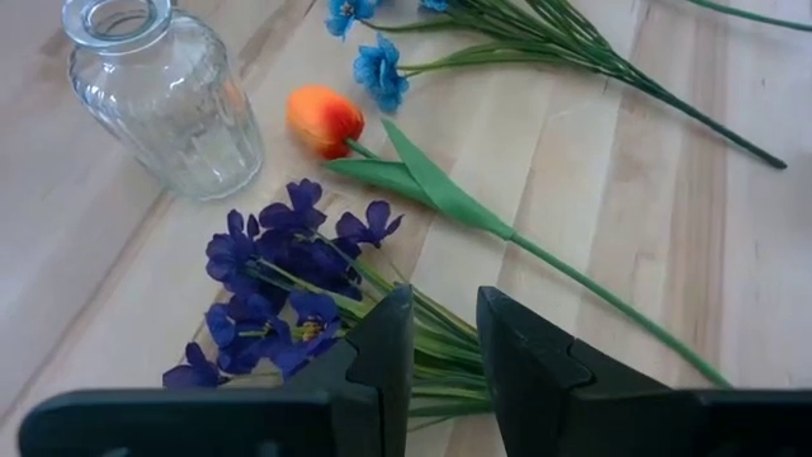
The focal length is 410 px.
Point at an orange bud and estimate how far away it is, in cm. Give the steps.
Pixel: (324, 117)
Opposite edges: (286, 99), (353, 139)
Size in the image = √((353 − 286)² + (139 − 99)²) = 78 px
Actual size ≈ 4.2 cm
Depth = focal length × actual size ÷ size in the image = 410 × 4.2 ÷ 78 = 22.1 cm
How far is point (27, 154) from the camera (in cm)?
22.2
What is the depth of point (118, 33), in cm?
14.7
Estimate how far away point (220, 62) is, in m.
0.172
